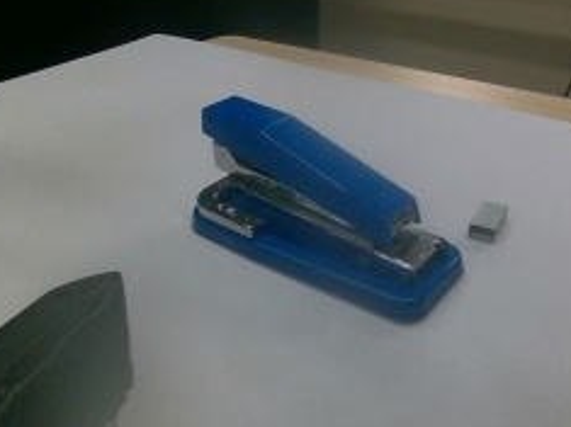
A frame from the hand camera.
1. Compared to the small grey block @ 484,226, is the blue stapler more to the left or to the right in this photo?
left
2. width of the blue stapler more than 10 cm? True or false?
false
